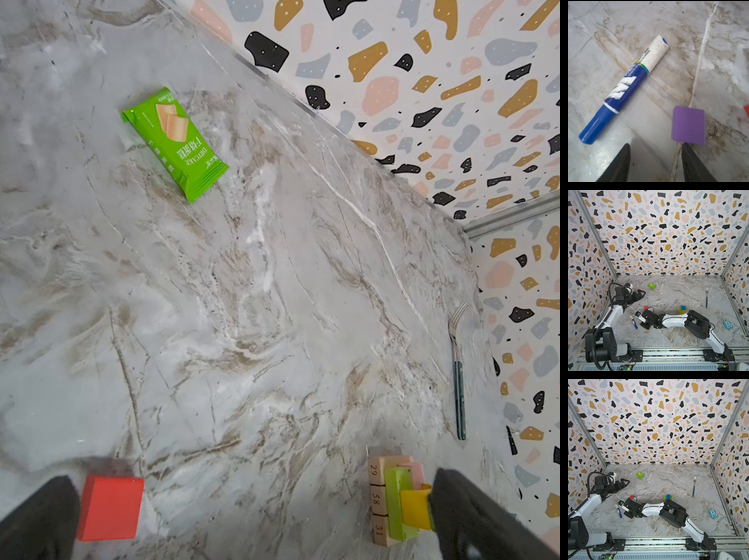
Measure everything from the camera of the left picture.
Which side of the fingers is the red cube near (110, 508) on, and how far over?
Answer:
Left 8.1 centimeters
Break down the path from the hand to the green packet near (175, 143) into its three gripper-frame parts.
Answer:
Left 6.4 centimeters / up 5.7 centimeters / forward 25.5 centimeters
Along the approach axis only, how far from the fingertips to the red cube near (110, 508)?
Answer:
Roughly 7.1 centimeters
